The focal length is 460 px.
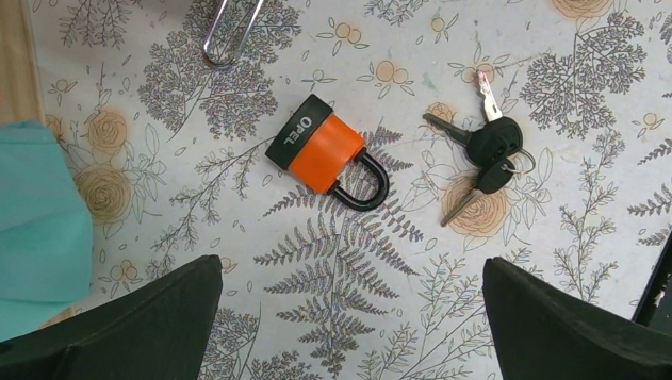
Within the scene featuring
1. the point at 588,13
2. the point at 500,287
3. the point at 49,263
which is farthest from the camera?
the point at 588,13

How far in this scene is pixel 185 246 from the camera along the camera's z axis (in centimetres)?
29.5

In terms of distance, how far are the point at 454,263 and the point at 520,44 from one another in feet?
0.458

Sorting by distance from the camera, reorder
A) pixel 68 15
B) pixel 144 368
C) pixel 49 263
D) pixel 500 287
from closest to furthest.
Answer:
pixel 144 368
pixel 500 287
pixel 49 263
pixel 68 15

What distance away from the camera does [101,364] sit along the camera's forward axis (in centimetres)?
8.3

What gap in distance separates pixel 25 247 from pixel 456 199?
0.225 meters

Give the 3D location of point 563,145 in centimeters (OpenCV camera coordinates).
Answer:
(13.8, -2.7, 27.0)

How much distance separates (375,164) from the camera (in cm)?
27.3

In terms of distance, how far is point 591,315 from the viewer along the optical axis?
0.301 ft

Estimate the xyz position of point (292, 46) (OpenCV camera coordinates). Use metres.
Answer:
(-0.027, -0.090, 0.292)

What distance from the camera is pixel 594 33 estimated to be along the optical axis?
271 millimetres

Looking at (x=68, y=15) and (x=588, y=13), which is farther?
(x=68, y=15)

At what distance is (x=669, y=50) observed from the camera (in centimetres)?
26.5

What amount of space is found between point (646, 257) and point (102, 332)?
0.952 ft

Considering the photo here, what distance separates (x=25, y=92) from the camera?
0.976 feet

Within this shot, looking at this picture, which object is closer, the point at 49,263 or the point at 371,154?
the point at 49,263

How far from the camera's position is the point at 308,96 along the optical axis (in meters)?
0.290

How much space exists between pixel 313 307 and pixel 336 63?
0.500 ft

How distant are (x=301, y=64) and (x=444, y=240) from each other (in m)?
0.141

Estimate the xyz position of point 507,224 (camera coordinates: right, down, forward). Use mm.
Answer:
(104, 21, 272)

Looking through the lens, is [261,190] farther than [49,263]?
Yes

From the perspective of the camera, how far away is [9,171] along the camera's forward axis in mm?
208

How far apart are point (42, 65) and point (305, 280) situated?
0.223m
